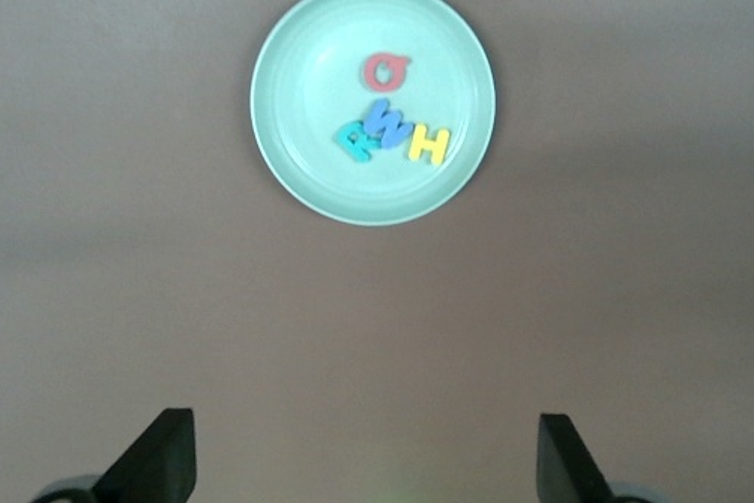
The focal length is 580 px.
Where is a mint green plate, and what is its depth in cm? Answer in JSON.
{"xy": [314, 89], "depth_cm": 49.0}
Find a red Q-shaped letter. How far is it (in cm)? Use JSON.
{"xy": [391, 62], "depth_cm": 48.4}
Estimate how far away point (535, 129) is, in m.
0.516
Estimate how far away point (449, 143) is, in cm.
50.9
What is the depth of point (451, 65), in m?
0.487
